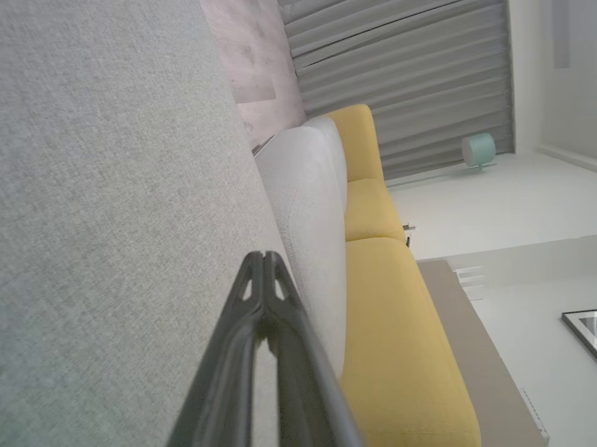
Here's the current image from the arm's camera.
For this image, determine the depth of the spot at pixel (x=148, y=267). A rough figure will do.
15cm
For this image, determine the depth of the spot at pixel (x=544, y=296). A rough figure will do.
184cm
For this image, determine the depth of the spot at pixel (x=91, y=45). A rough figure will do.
14cm
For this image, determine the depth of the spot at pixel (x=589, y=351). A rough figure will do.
146cm
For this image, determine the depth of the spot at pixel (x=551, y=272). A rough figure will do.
192cm
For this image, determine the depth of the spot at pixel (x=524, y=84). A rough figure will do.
319cm
